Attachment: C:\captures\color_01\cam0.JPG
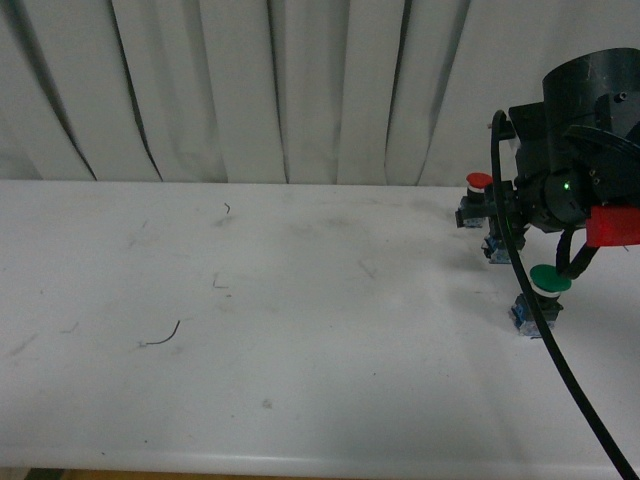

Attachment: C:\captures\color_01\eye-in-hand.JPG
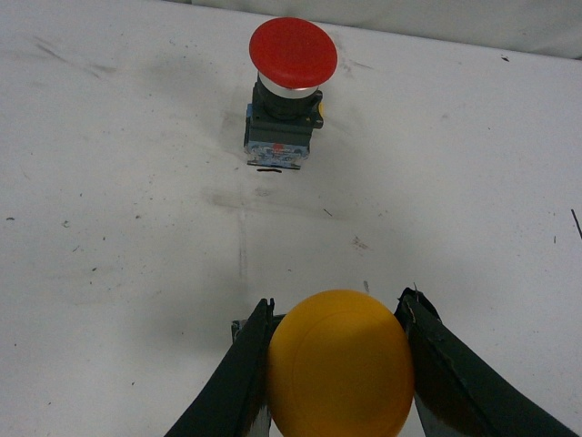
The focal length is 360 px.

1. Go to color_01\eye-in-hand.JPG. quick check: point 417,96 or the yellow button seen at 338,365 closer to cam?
The closer one is the yellow button seen at 338,365.
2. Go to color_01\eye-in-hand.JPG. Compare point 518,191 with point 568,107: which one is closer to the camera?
Point 518,191 sits closer.
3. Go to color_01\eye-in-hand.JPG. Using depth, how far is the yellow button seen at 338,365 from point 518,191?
That's roughly 0.226 metres.
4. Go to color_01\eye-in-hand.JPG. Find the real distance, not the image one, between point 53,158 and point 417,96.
Best guess: 0.240 metres.
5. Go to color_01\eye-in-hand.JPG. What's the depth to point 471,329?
Close to 0.200 metres.
